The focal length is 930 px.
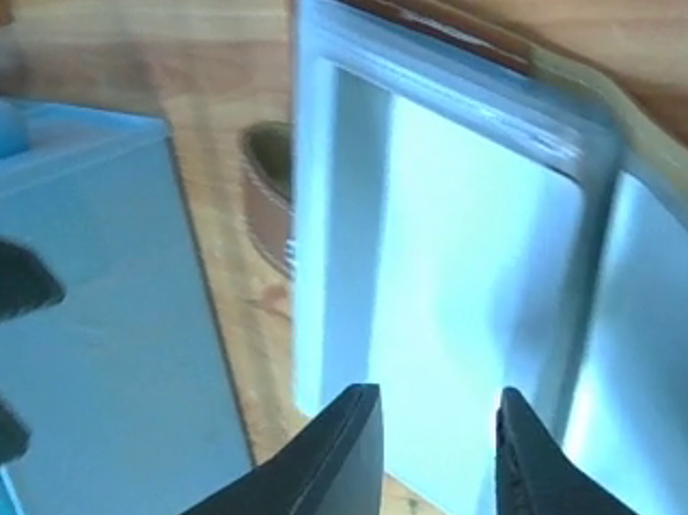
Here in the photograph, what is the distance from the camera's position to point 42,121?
0.983ft

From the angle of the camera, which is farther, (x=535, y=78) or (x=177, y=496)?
(x=177, y=496)

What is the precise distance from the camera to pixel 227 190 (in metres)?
0.253

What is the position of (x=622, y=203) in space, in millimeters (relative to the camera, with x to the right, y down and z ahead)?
(40, -8, 130)

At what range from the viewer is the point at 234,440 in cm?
30.2

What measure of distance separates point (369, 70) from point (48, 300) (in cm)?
7.2

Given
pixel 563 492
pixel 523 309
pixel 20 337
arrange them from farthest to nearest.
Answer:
pixel 20 337 → pixel 523 309 → pixel 563 492

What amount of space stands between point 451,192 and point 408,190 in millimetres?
10

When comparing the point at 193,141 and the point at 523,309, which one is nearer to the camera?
the point at 523,309

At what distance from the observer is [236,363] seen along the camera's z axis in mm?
290

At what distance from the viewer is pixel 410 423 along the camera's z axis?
190 millimetres

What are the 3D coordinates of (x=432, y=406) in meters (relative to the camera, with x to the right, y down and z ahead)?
(0.018, 0.029, 0.181)

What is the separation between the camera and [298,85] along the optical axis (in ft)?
0.563

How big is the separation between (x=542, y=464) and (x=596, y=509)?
0.015 metres

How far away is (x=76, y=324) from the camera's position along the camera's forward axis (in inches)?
10.26

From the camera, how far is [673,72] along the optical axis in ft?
0.421

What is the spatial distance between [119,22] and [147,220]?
55 mm

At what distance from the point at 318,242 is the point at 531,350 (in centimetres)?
5.3

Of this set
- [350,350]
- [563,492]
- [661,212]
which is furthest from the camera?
[350,350]

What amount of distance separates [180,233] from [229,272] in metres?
0.020

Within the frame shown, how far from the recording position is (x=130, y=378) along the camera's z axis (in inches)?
10.81

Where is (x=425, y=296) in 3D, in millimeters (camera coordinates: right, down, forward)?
(15, 7, 168)

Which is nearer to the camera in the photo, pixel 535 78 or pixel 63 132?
pixel 535 78
